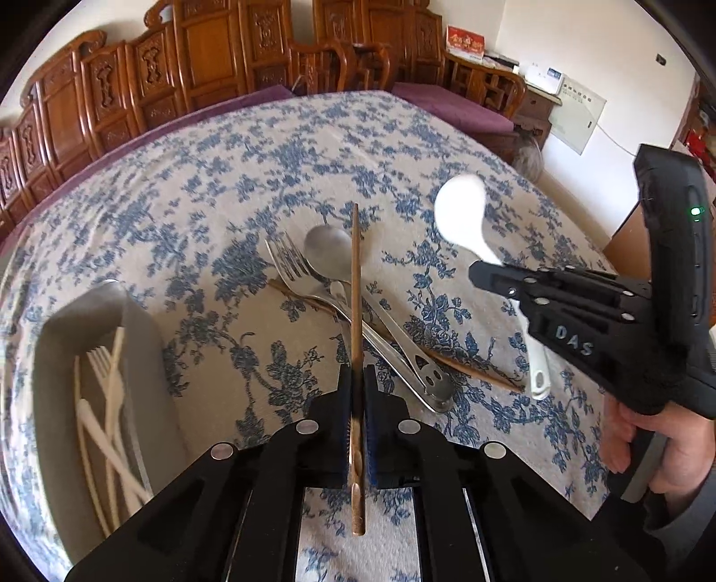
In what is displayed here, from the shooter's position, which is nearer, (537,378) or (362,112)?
(537,378)

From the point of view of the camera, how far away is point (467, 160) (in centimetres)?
35.3

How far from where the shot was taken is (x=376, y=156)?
1.076 feet

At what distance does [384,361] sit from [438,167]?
11.06 inches

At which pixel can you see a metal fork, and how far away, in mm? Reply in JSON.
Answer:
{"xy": [291, 264], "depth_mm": 220}

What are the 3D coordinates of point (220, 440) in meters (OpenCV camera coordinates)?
(-0.087, 0.086, 0.144)

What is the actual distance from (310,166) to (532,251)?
277 mm

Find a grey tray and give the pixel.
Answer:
[58,340]

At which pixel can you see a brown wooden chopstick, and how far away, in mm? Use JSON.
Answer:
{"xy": [356, 287], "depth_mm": 160}

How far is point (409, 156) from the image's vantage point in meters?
0.335

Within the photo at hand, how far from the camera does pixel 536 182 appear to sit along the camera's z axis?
1.360 metres

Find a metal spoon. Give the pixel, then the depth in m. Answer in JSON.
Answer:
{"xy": [327, 251], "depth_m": 0.219}

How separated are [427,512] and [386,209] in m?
0.262

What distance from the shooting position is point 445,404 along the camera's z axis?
16.9 cm

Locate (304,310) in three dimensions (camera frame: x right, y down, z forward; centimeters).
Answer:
(-3.9, 0.4, 19.9)

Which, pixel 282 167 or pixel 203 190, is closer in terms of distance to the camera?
pixel 203 190

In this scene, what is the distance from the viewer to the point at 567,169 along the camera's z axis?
1.154 m

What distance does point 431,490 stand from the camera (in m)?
0.054

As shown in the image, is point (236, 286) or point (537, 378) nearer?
point (537, 378)

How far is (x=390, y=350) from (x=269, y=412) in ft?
0.292

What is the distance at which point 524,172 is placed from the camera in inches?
51.27
